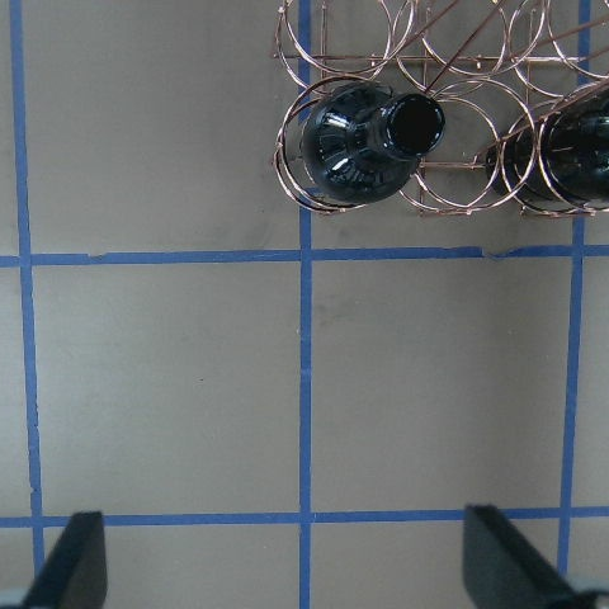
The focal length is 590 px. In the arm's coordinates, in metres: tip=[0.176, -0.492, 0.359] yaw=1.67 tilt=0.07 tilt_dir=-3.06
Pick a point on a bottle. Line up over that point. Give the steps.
Bottle: at (364, 164)
Spot straight below the gripper: (251, 353)
Error right in the picture ≈ 0.062 m
Error up in the picture ≈ 0.128 m
Picture right, in the arm's axes = (cos(yaw), sin(yaw)) = (cos(1.67), sin(1.67)) = (-0.099, 0.995)
Picture up, in the arm's axes = (-sin(yaw), cos(yaw)) = (-0.995, -0.099)
Move = error right × picture right + error up × picture up = 0.062 × (-0.099, 0.995) + 0.128 × (-0.995, -0.099) = (-0.133, 0.049) m
New position = tip + move = (0.176, -0.492) + (-0.133, 0.049) = (0.043, -0.443) m
Distance to move = √((-0.133)² + 0.049²) = 0.142 m
Already lined up (within 0.02 m)? 0.142 ≥ 0.02, so no
